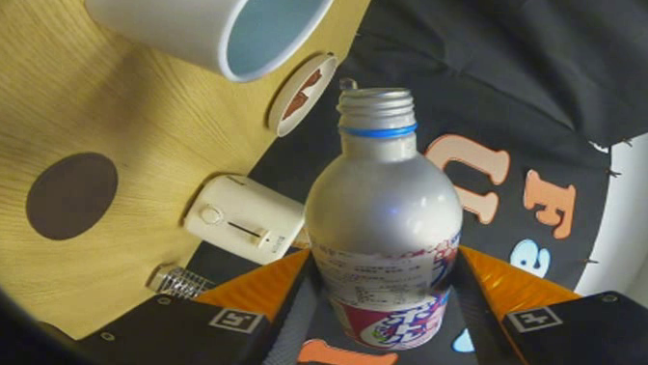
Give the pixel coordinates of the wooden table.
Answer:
[32,69]

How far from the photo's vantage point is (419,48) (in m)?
0.827

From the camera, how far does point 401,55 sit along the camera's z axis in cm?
84.7

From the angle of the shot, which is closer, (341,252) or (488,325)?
(488,325)

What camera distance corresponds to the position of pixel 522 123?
86.5 centimetres

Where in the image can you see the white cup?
(217, 6)

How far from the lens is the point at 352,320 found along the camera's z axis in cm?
13.5

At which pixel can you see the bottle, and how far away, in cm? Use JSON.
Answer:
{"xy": [385, 213], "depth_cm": 10.3}

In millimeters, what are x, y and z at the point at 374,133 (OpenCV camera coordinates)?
(17, -18, 103)

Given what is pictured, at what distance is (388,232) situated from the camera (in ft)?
0.338

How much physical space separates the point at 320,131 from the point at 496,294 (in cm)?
72.2

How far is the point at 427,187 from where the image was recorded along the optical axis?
0.106 m

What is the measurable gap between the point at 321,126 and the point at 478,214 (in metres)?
0.548

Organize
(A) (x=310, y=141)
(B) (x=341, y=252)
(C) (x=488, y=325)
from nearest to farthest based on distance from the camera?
1. (C) (x=488, y=325)
2. (B) (x=341, y=252)
3. (A) (x=310, y=141)

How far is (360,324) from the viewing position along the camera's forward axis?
13.3 cm

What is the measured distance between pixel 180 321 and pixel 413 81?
0.925 meters

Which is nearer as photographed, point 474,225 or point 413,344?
point 413,344

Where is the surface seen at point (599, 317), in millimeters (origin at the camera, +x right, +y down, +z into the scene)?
(75, 51, 57)

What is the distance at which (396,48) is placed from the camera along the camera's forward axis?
0.846 meters

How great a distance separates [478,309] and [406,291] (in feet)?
0.097
